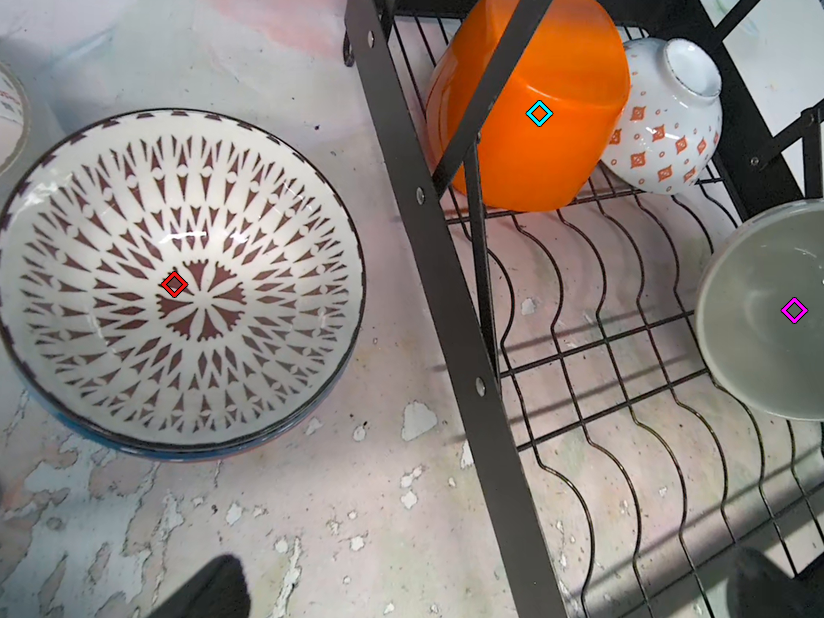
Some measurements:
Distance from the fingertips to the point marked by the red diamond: 18.0 centimeters.
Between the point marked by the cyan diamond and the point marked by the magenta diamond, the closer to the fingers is the point marked by the cyan diamond.
